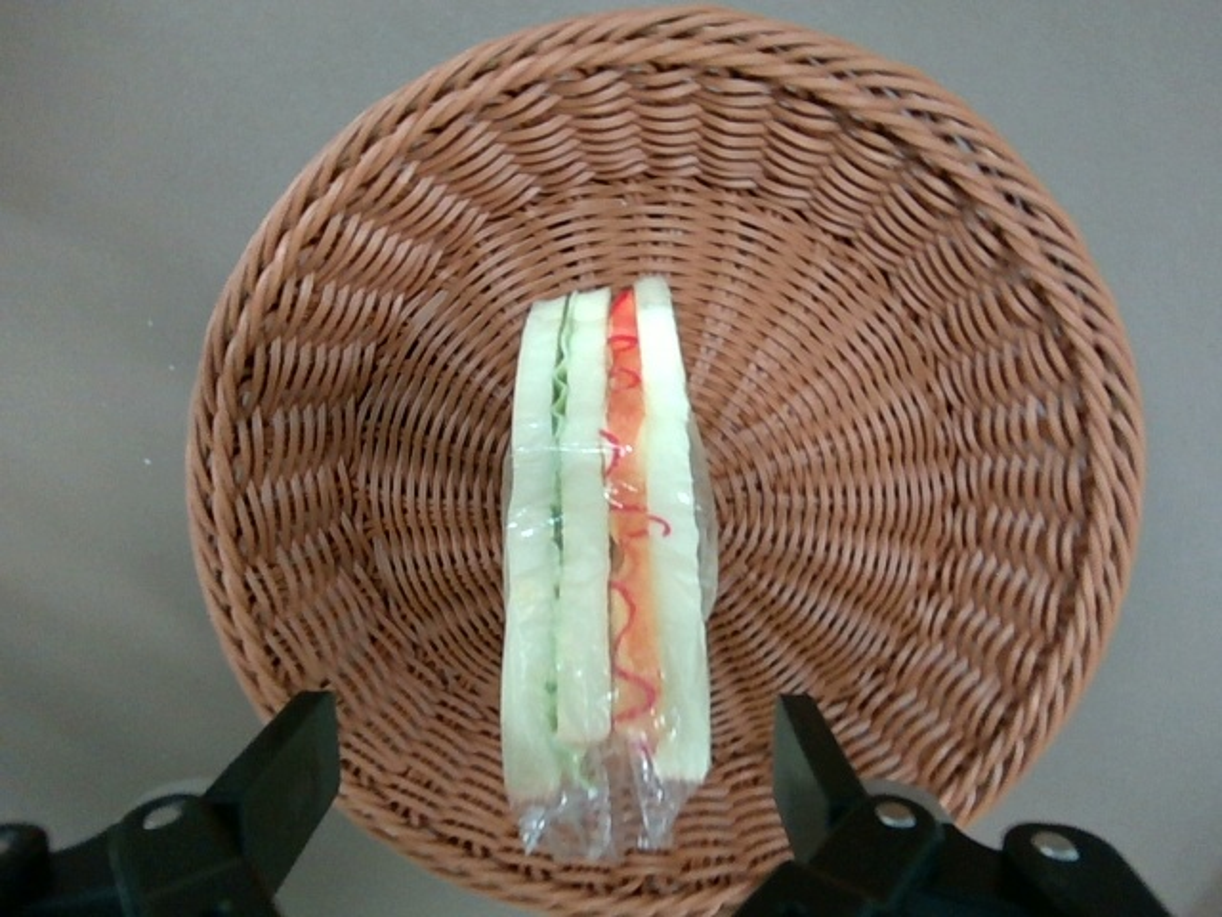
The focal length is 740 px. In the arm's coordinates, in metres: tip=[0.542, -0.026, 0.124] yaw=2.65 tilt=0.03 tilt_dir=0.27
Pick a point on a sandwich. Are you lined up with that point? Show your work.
Sandwich: pixel (606, 566)
Going straight down, the gripper lands at: (563, 694)
Offset right in the image ~ 0.010 m
Offset up in the image ~ 0.024 m
Image right, in the arm's axes = (cos(yaw), sin(yaw)) = (cos(2.65), sin(2.65)) = (-0.882, 0.472)
Image up, in the arm's axes = (-sin(yaw), cos(yaw)) = (-0.472, -0.882)
Move = offset right * image right + offset up * image up = 0.010 * (-0.882, 0.472) + 0.024 * (-0.472, -0.882) = (-0.020, -0.016) m
Goal = tip + move = (0.542, -0.026) + (-0.020, -0.016) = (0.522, -0.042) m
Distance to move = sqrt((-0.020)**2 + (-0.016)**2) = 0.026 m
Lined up (within 0.02 m)? 0.026 >= 0.02, so no
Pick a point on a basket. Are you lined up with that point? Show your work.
Basket: pixel (917, 344)
Going straight down, the gripper lands at: (563, 694)
Offset right in the image ~ 0.116 m
Offset up in the image ~ 0.075 m
Image right, in the arm's axes = (cos(yaw), sin(yaw)) = (cos(2.65), sin(2.65)) = (-0.882, 0.472)
Image up, in the arm's axes = (-sin(yaw), cos(yaw)) = (-0.472, -0.882)
Move = offset right * image right + offset up * image up = 0.116 * (-0.882, 0.472) + 0.075 * (-0.472, -0.882) = (-0.138, -0.011) m
Goal = tip + move = (0.542, -0.026) + (-0.138, -0.011) = (0.404, -0.037) m
Distance to move = sqrt((-0.138)**2 + (-0.011)**2) = 0.138 m
Lined up (within 0.02 m)? 0.138 >= 0.02, so no
